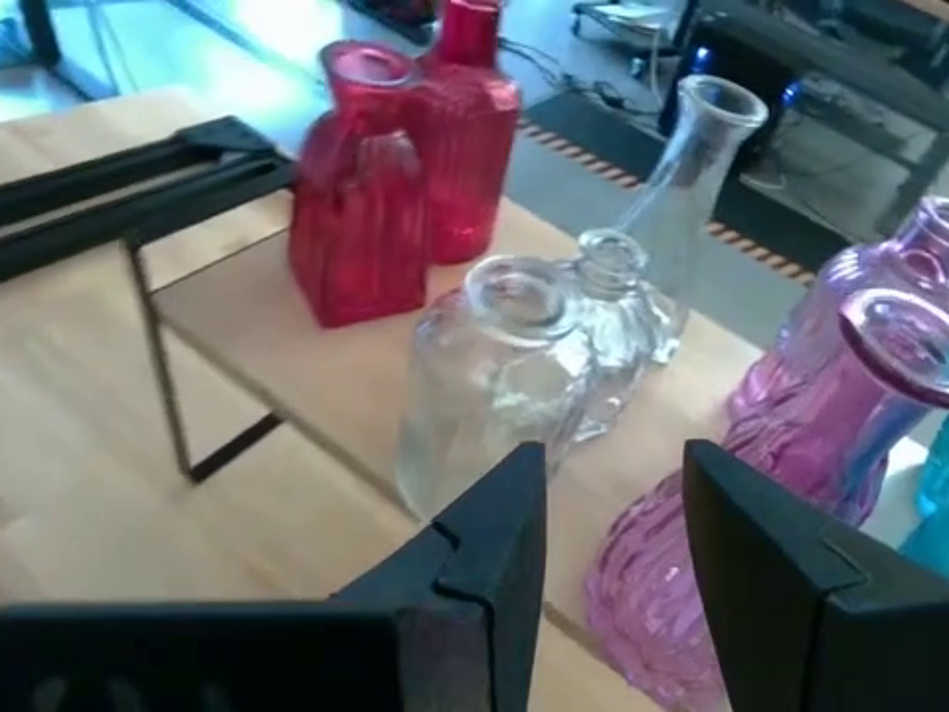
**Reading the image from its right edge, does the purple vase at (x=916, y=264) come later than the red vase at (x=358, y=214)?**
No.

**If a pointer landed on the purple vase at (x=916, y=264) when it was meant for the red vase at (x=358, y=214), which direction would correct it, right or left?**
Left.

